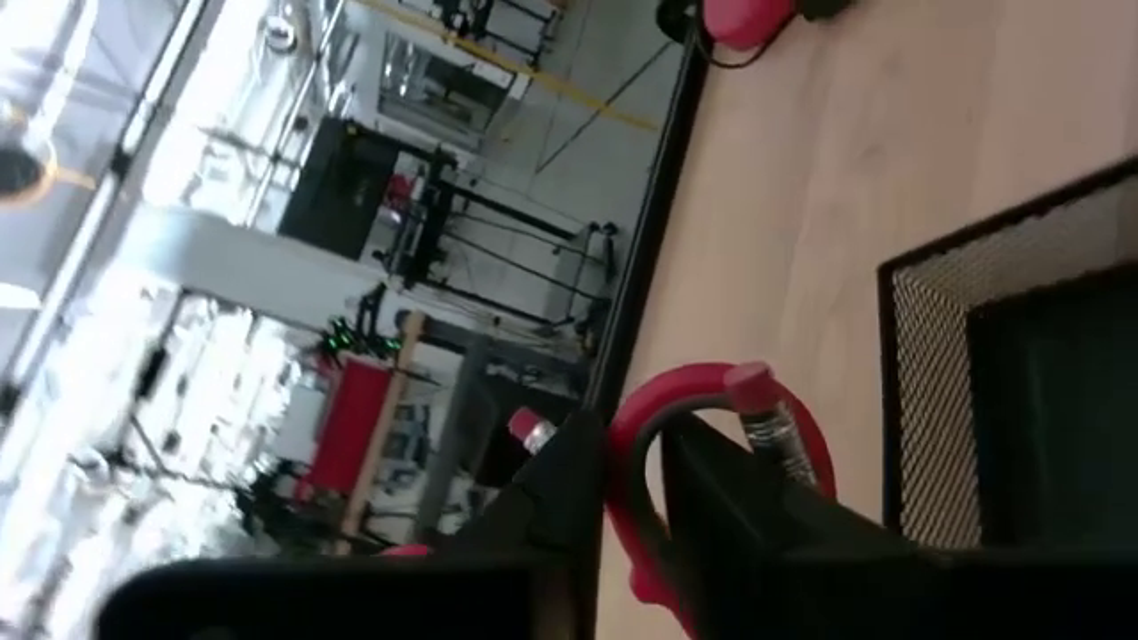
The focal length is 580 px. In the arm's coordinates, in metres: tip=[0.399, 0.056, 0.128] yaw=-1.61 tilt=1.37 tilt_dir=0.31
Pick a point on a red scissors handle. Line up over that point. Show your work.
Red scissors handle: pixel (713, 400)
Going straight down, the gripper lands at: (1054, 585)
Error right in the image ≈ 0.018 m (measured in the arm's xy plane; from this camera angle, the point appears left of the landing spot)
Error up in the image ≈ -0.004 m
Image right, in the arm's axes = (cos(yaw), sin(yaw)) = (cos(-1.61), sin(-1.61)) = (-0.039, -0.999)
Image up, in the arm's axes = (-sin(yaw), cos(yaw)) = (0.999, -0.039)
Move = error right × image right + error up × image up = 0.018 × (-0.039, -0.999) + (-0.004) × (0.999, -0.039) = (-0.005, -0.018) m
New position = tip + move = (0.399, 0.056) + (-0.005, -0.018) = (0.394, 0.038) m
Length of the move = √((-0.005)² + (-0.018)²) = 0.019 m
Lined up before moving (within 0.02 m)? 0.019 < 0.02, so yes
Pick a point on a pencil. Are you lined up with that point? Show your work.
Pencil: pixel (767, 427)
Going straight down, the gripper lands at: (1054, 585)
Error right in the image ≈ 0.023 m (measured in the arm's xy plane; from this camera angle, the point appears left of the landing spot)
Error up in the image ≈ -0.012 m (measured in the arm's xy plane; from this camera angle, the point appears above the landing spot)
Image right, in the arm's axes = (cos(yaw), sin(yaw)) = (cos(-1.61), sin(-1.61)) = (-0.039, -0.999)
Image up, in the arm's axes = (-sin(yaw), cos(yaw)) = (0.999, -0.039)
Move = error right × image right + error up × image up = 0.023 × (-0.039, -0.999) + (-0.012) × (0.999, -0.039) = (-0.013, -0.023) m
New position = tip + move = (0.399, 0.056) + (-0.013, -0.023) = (0.386, 0.033) m
Length of the move = √((-0.013)² + (-0.023)²) = 0.026 m
Lined up (within 0.02 m)? 0.026 ≥ 0.02, so no
